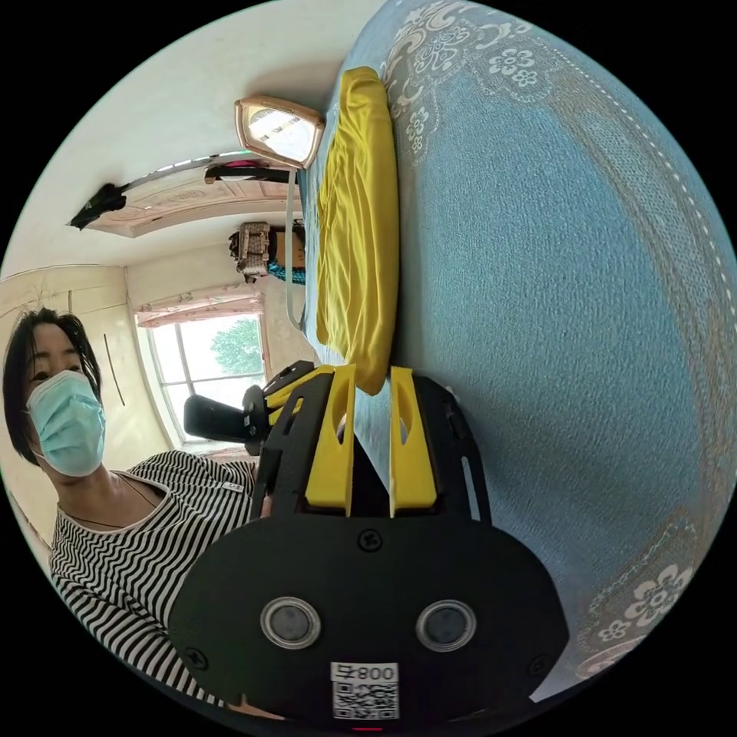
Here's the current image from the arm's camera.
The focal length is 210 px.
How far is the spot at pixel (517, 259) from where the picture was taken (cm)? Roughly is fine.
8 cm

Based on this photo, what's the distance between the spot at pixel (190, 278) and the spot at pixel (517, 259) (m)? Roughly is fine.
3.74 m

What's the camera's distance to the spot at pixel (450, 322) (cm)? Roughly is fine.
13 cm

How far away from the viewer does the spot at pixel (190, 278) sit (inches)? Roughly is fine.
90 in

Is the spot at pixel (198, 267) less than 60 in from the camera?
No

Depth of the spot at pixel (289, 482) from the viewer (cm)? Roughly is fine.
6 cm

